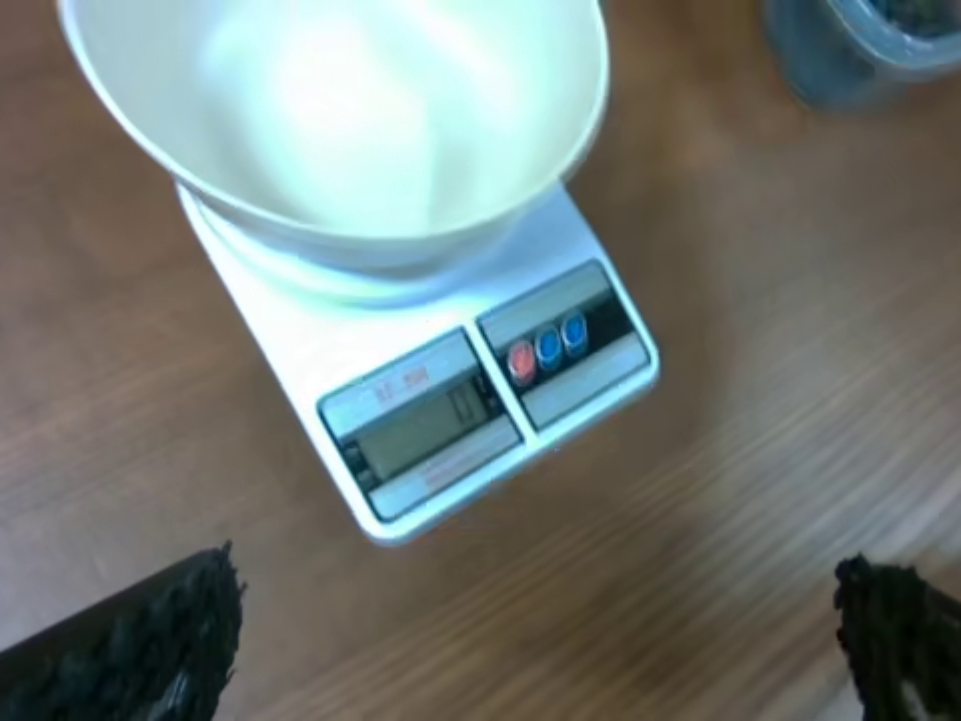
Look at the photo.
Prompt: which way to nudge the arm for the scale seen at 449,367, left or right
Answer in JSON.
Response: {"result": "left"}

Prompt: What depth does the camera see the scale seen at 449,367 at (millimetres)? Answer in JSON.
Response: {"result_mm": 269}

